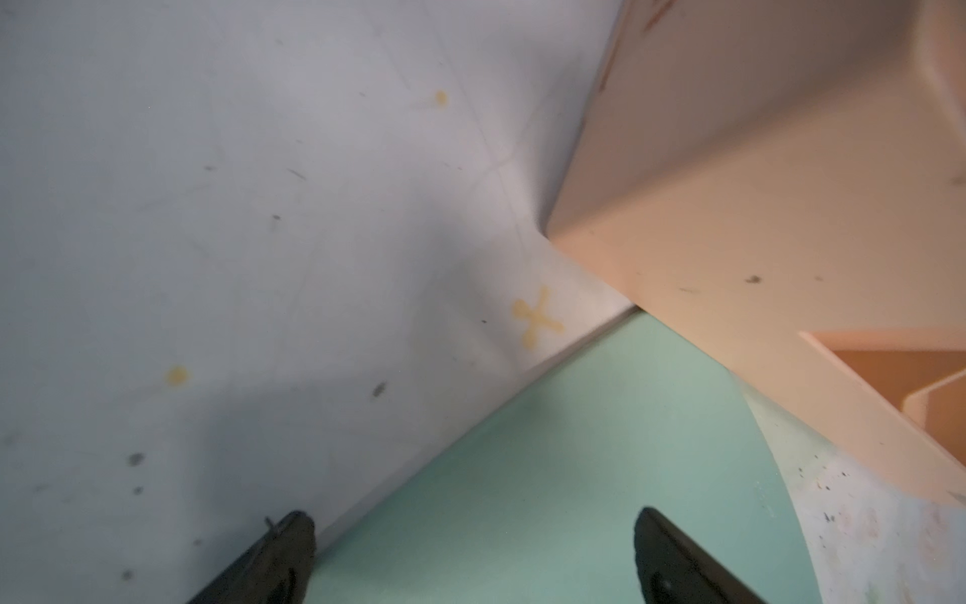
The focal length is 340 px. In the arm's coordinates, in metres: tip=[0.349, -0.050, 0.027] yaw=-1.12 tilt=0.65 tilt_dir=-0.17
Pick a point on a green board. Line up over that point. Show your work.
Green board: pixel (632, 431)
Spot straight below the gripper: (455, 476)
Gap right in the image ≈ 0.074 m
Gap up in the image ≈ 0.006 m
Image right, in the arm's axes = (cos(yaw), sin(yaw)) = (cos(-1.12), sin(-1.12)) = (0.436, -0.900)
Image up, in the arm's axes = (-sin(yaw), cos(yaw)) = (0.900, 0.436)
Move = gap right × image right + gap up × image up = 0.074 × (0.436, -0.900) + 0.006 × (0.900, 0.436) = (0.038, -0.064) m
Target = tip + move = (0.349, -0.050) + (0.038, -0.064) = (0.387, -0.114) m
Length of the move = √(0.038² + (-0.064)²) = 0.074 m
Lined up before moving (within 0.02 m)? 0.074 ≥ 0.02, so no
